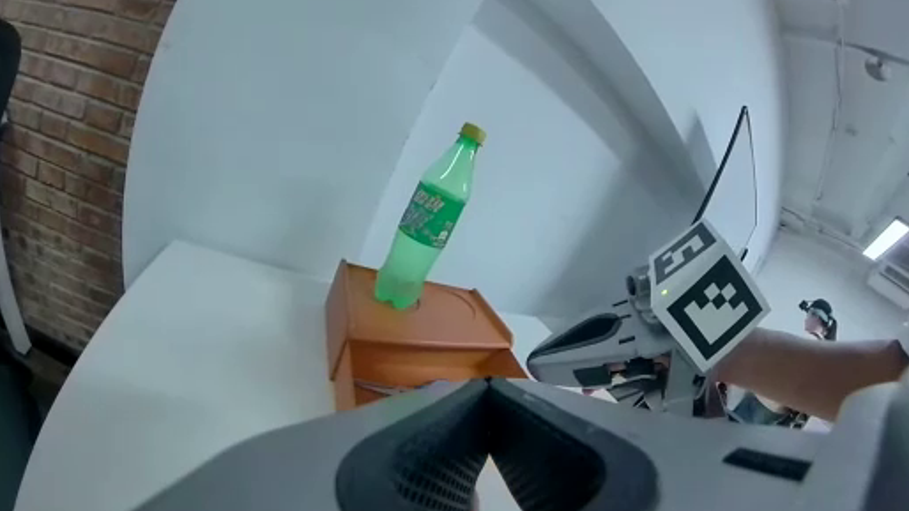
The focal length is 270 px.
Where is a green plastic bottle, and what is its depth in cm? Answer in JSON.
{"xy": [435, 205], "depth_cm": 28.5}
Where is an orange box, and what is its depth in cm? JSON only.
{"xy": [448, 338], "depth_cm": 32.8}
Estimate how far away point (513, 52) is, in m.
0.545
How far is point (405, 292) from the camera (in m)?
0.323
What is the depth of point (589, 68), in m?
0.640
